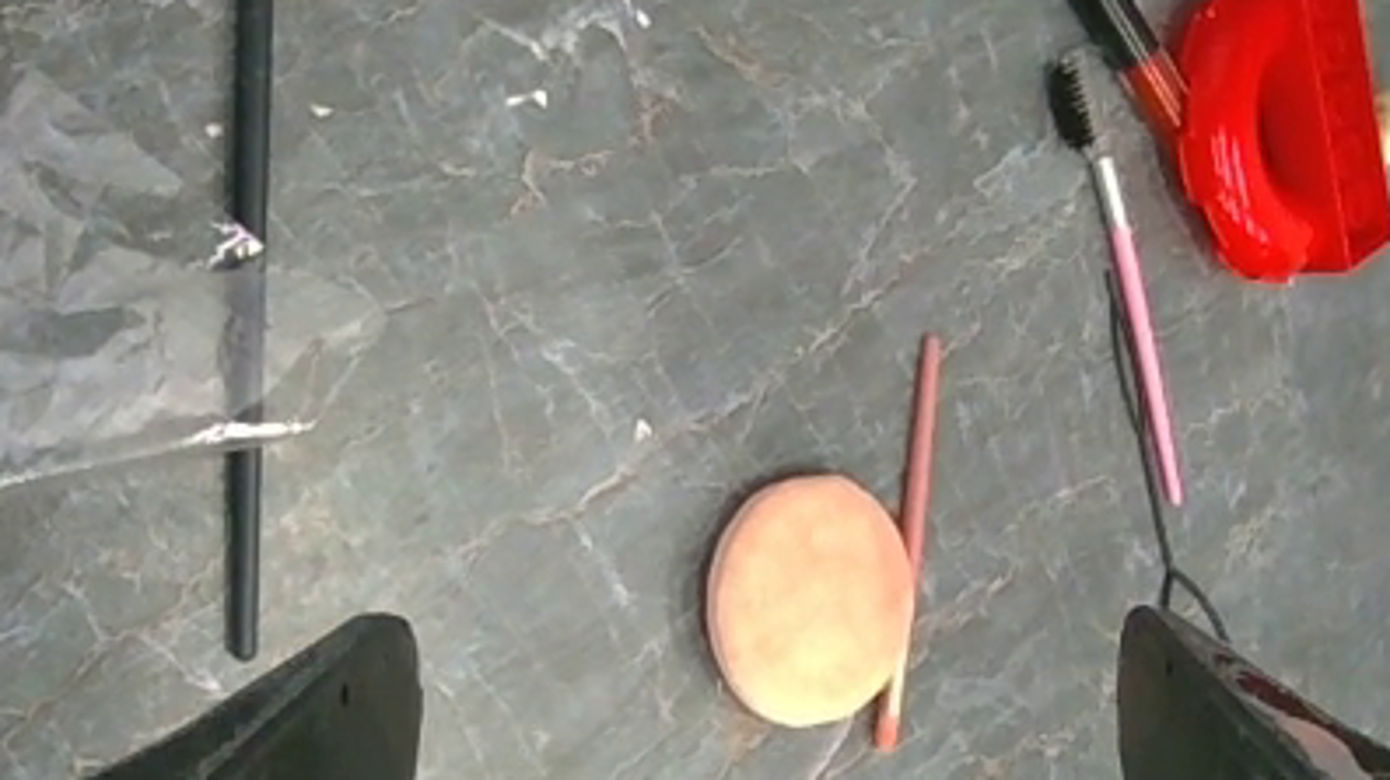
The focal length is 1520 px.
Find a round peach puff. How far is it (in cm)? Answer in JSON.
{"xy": [810, 599], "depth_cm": 35.3}
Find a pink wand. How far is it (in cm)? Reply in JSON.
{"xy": [1129, 288], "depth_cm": 42.5}
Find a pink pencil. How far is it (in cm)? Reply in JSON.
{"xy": [926, 424], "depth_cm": 38.4}
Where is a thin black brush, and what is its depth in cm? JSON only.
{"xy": [250, 166], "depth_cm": 27.7}
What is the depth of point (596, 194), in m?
0.33
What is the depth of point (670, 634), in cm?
34.4
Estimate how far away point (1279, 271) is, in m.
0.45
